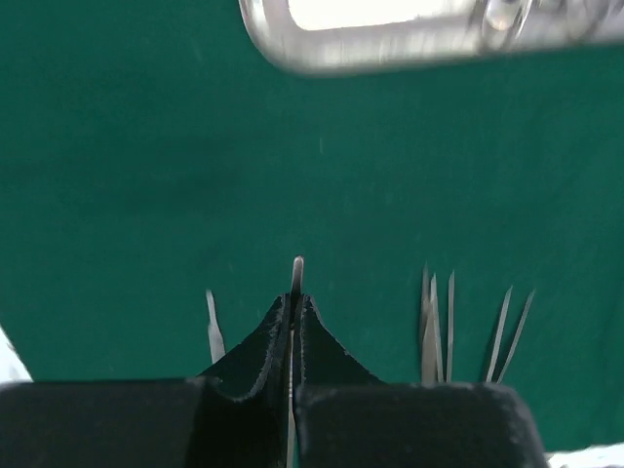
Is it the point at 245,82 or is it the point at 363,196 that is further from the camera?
the point at 363,196

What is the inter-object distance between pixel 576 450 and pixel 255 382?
389mm

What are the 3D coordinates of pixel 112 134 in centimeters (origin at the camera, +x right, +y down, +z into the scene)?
(-11.2, -5.6, 20.4)

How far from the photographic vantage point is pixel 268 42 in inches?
7.56

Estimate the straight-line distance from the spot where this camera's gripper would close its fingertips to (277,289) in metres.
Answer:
0.10

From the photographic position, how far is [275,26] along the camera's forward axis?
19.0cm

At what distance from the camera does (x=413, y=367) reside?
0.922ft

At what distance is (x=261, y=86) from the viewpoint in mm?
200

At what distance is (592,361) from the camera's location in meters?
0.29

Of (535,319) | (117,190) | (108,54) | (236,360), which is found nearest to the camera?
(236,360)

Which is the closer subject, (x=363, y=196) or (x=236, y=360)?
(x=236, y=360)

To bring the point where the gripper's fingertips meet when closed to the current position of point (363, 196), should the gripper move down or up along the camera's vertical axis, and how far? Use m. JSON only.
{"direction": "up", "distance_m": 0.049}

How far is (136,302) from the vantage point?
0.24m

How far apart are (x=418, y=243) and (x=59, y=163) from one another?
0.21m

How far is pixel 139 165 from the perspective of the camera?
0.21m

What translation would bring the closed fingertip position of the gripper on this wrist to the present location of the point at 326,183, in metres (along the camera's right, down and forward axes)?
(0.013, -0.056, 0.074)

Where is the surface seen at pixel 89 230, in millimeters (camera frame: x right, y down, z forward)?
(-136, -4, 223)

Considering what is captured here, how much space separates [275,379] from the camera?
74 mm

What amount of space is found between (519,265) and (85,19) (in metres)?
0.29

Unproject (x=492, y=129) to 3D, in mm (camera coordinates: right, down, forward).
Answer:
(101, -62, 218)

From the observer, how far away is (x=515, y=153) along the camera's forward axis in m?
0.23

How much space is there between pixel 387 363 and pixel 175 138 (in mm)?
207

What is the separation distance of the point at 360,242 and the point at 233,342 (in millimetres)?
112

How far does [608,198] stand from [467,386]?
273mm

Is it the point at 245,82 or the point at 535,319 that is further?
the point at 535,319

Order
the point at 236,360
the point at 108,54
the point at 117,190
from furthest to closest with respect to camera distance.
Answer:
the point at 117,190
the point at 108,54
the point at 236,360

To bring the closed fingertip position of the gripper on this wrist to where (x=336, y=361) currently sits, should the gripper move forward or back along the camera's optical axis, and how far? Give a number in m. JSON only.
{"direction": "back", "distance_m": 0.065}
